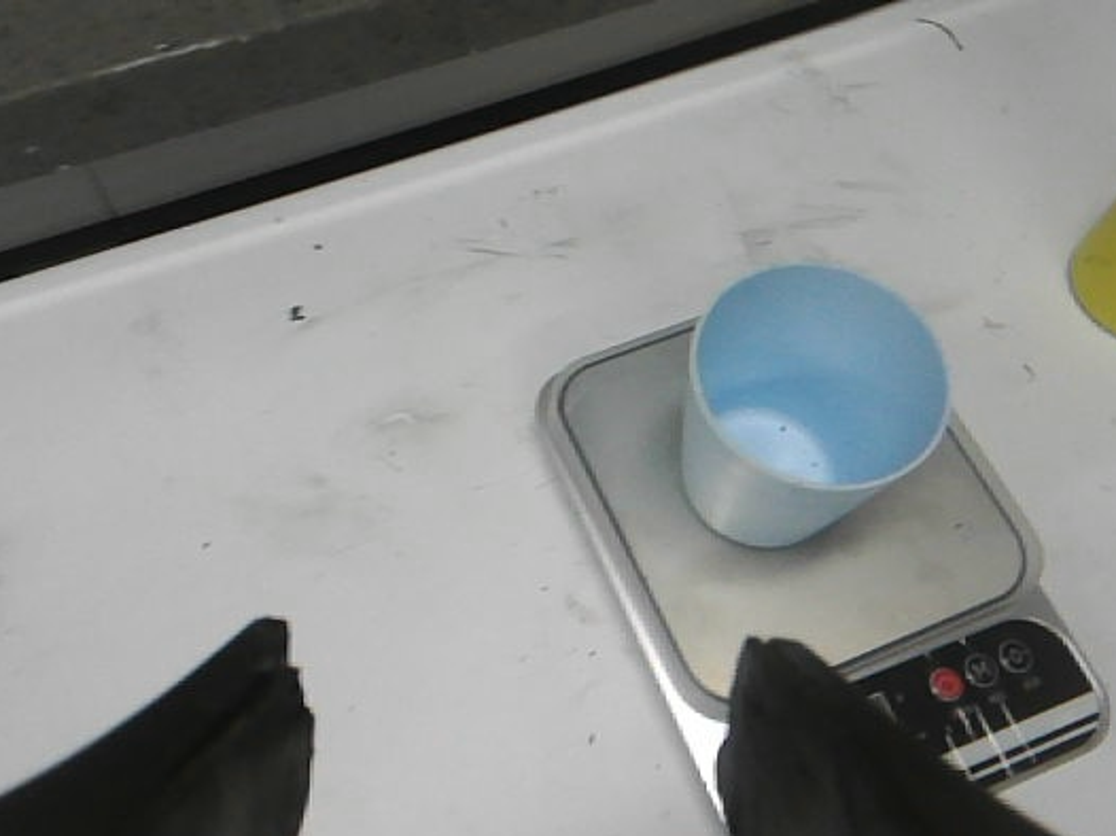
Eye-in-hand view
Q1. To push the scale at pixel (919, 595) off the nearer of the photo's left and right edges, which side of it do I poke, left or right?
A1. Left.

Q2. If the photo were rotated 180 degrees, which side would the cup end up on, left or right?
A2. Left.

